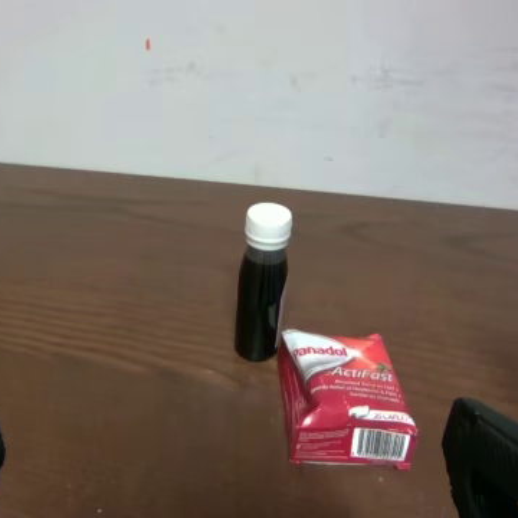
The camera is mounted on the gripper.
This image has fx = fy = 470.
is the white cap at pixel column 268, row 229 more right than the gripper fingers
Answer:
yes
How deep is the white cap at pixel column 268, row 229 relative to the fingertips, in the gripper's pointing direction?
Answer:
The white cap at pixel column 268, row 229: 8 in.
